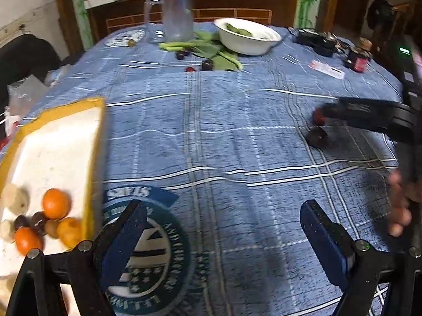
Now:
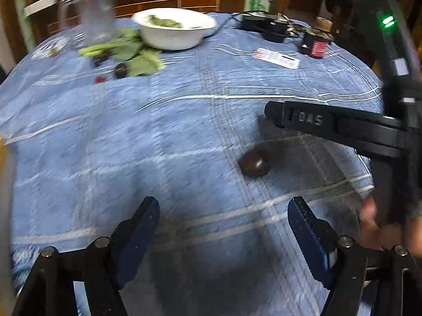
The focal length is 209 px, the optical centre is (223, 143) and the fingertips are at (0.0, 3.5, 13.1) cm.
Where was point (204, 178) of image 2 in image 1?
[283, 144]
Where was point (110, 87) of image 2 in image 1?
[202, 75]
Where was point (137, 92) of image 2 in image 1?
[226, 82]
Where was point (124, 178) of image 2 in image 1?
[226, 138]
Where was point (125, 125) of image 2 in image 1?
[223, 103]
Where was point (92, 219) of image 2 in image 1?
[201, 162]
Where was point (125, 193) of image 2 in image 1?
[228, 147]
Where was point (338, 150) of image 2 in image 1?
[372, 139]
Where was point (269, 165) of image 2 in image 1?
[326, 139]
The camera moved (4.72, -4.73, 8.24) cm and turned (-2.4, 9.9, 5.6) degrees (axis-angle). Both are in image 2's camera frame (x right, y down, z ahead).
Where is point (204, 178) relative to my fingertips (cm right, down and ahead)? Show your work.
In image 1: (283, 144)
Lens distortion: small
Corrected for the turn = (283, 144) rotated by (2.4, -9.9, -5.6) degrees = (245, 131)
Parallax in y = 131 − 178 = -47 px
Pixels from centre = 131 − 143 = -12 px
Depth = (focal length × move down − pixels from centre × move ahead) ÷ parallax = (209 × (-4.73) − (-12) × 8.24) ÷ (-47) = (-988.57 − (-98.88)) ÷ (-47) = -889.69 ÷ (-47) = 18.9 cm
Right of the camera = (x − centre x) × depth ÷ focal length = (204 − 223) × 18.9 ÷ 209 = -1.7 cm
Down from the camera = (y − centre y) × depth ÷ focal length = (178 − 143) × 18.9 ÷ 209 = 3.2 cm
From the fingertips = (right, down, depth) − fingertips = (-1.7, 3.2, 18.9) − (0.0, 3.5, 13.1) = (-1.7, -0.3, 5.8) cm
Between the fingers? no
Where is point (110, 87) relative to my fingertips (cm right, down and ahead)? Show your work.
In image 1: (202, 75)
Lens distortion: too large to triangulate
Depth ≈ 23.9 cm
Right of the camera ≈ -14.9 cm
Down from the camera ≈ -7.4 cm
From the fingertips = (right, down, depth) − fingertips = (-14.9, -7.4, 23.9) − (0.0, 3.5, 13.1) = (-14.9, -10.9, 10.8) cm
Between the fingers? no
